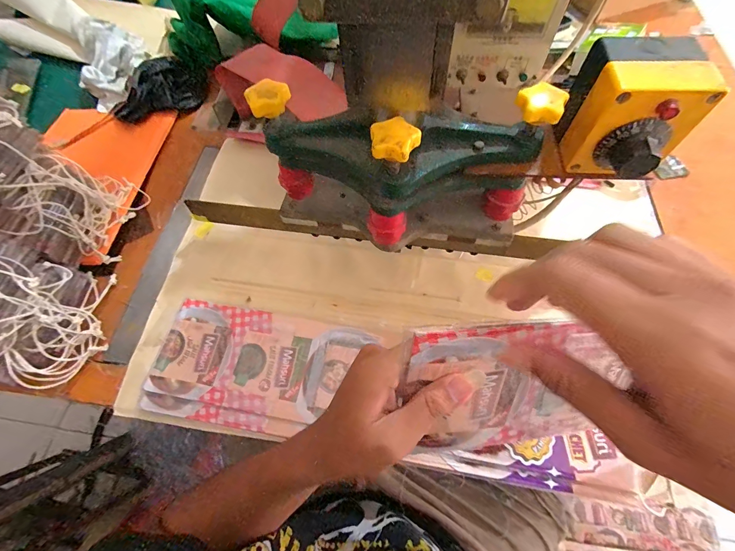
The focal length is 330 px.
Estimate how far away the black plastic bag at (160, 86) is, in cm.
62.0
